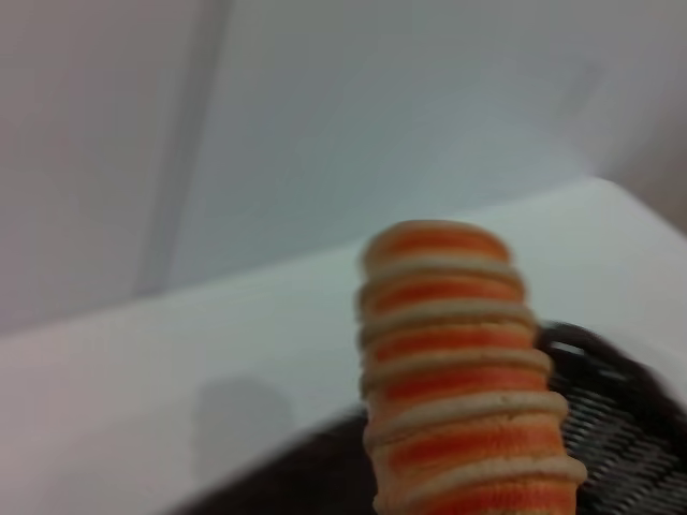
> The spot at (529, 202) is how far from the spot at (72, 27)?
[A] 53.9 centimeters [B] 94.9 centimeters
A
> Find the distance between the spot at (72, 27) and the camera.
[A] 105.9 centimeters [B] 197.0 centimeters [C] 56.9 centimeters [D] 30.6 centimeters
D
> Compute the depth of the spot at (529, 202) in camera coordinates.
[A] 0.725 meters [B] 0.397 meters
A
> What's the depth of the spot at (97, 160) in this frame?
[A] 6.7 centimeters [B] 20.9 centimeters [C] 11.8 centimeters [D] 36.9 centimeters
D
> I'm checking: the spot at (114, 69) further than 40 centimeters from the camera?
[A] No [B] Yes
A
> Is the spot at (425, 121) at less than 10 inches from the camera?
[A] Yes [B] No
B
